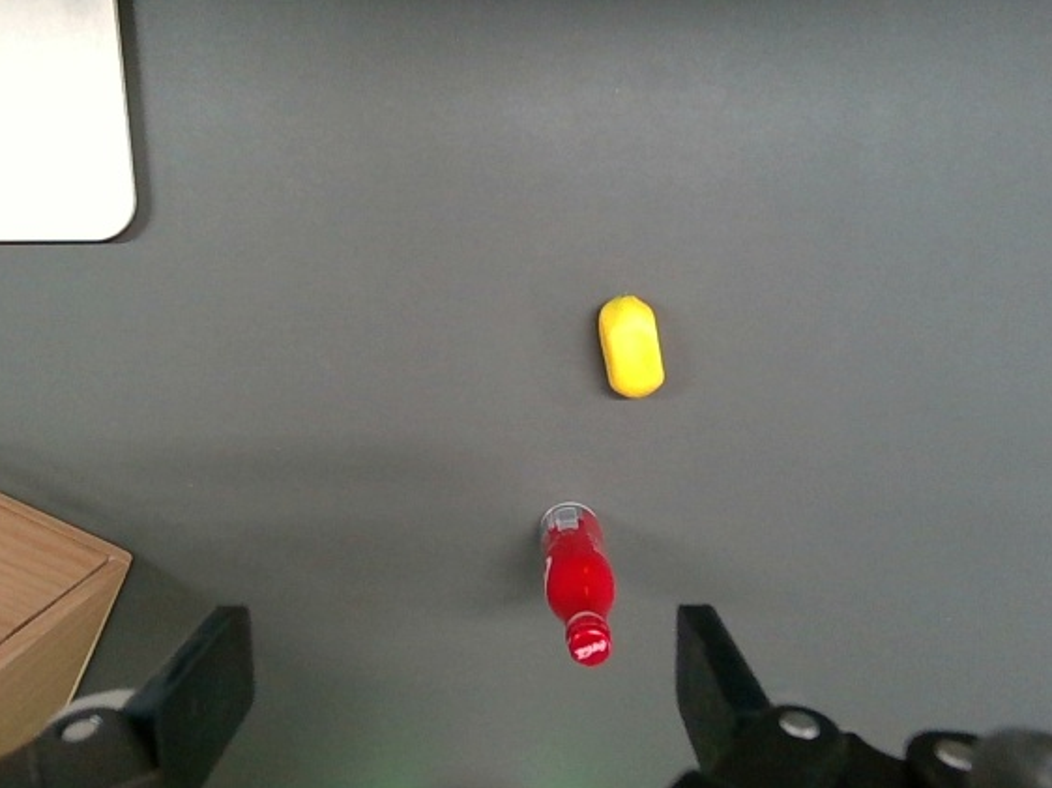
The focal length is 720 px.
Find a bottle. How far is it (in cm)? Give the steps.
Location: (577, 581)
Edge pixels: (545, 586), (612, 581)
Size in pixels = sqrt((612 - 545)^2 + (586 - 581)^2) = 67 px
Actual size ≈ 4.8 cm
Depth = focal length * actual size / size in pixels = 720 * 4.8 / 67 = 51.6 cm
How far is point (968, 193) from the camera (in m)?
0.585
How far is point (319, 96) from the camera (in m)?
0.568
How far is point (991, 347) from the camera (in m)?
0.609
